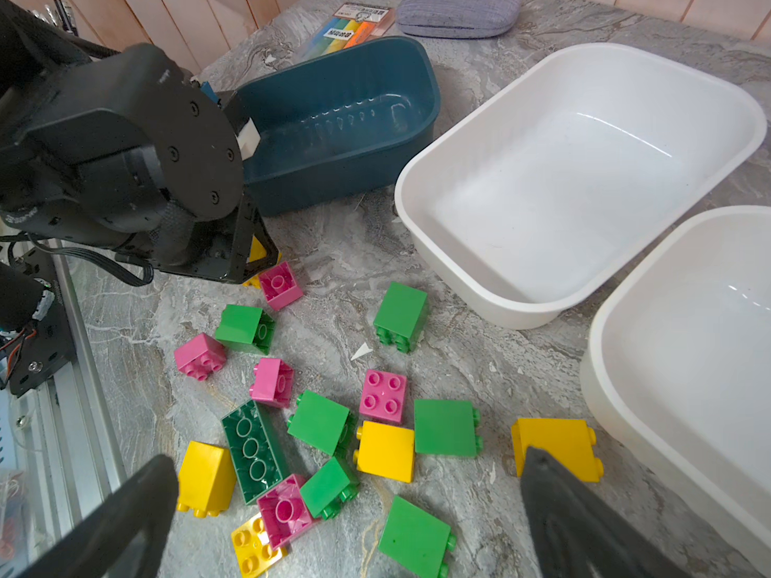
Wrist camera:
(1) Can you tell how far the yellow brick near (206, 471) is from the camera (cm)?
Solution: 26
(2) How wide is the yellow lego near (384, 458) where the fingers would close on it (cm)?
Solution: 4
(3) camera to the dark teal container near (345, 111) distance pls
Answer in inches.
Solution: 18
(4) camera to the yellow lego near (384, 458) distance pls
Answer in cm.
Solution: 25
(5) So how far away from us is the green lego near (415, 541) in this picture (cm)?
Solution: 22
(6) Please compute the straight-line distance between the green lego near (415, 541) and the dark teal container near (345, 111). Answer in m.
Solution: 0.42
